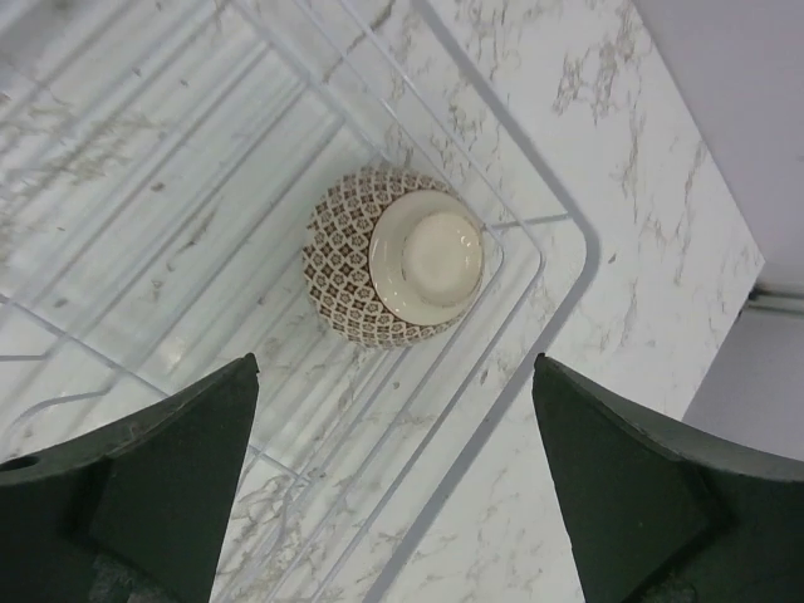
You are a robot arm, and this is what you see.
Operator: can u tell if the brown patterned bowl at x=344, y=270 is left or right of gripper
Answer in JSON.
Robot: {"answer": "left"}
Operator: How far is it, along the gripper's heading, from the fingertips to the brown patterned bowl at x=344, y=270 in centimeters? Answer in JSON.
Robot: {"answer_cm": 10.2}
